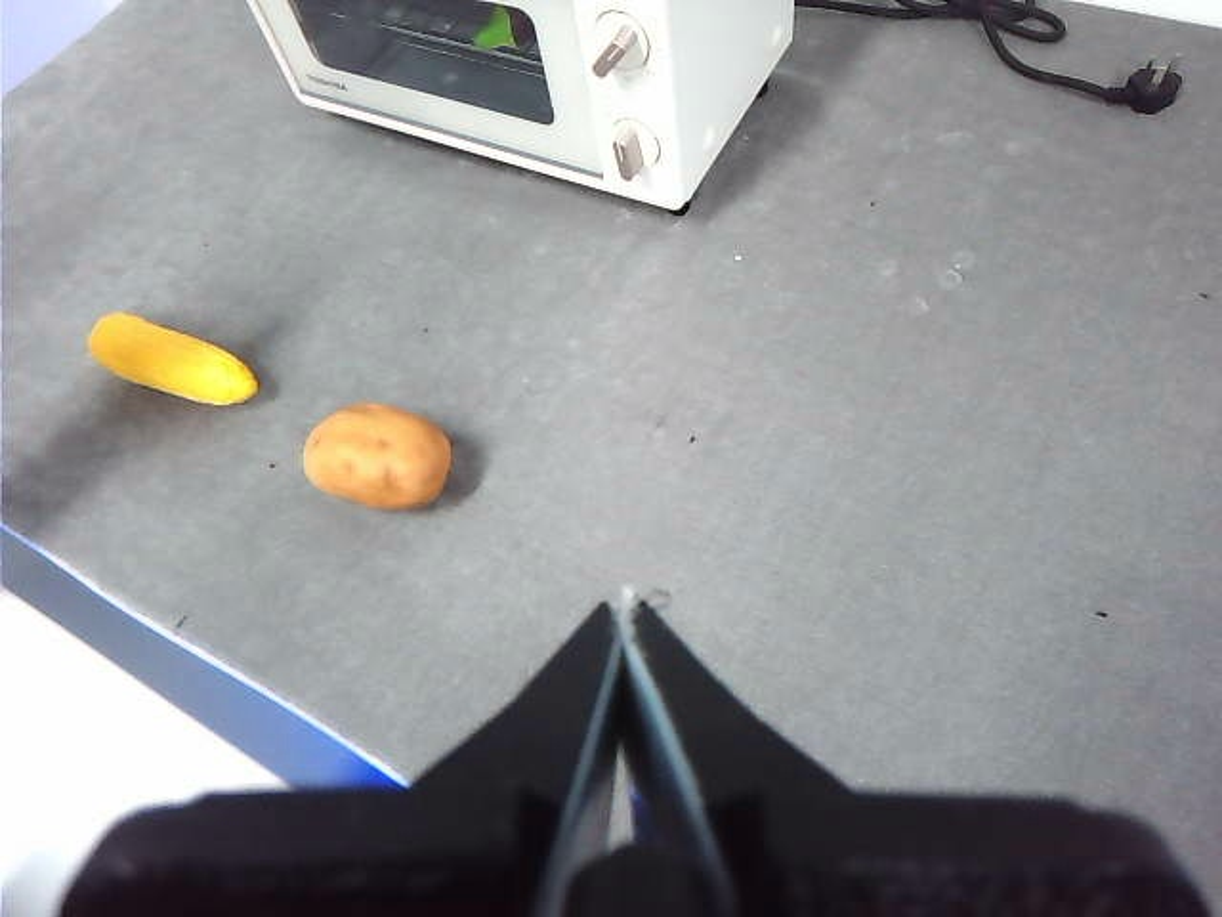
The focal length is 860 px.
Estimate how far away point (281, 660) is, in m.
0.502
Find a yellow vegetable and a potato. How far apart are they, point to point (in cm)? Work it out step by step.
Yellow vegetable: pixel (159, 358), depth ≈ 58.3 cm
Potato: pixel (379, 457), depth ≈ 50.3 cm
Offset across the image ≈ 18.3 cm
Depth offset = 58.3 − 50.3 = 8.0 cm
Straight-line distance = √(offset across the image² + depth offset²) = √(18.3² + 8.0²) = 20.0 cm
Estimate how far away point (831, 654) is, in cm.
47.0
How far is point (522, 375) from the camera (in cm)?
58.9
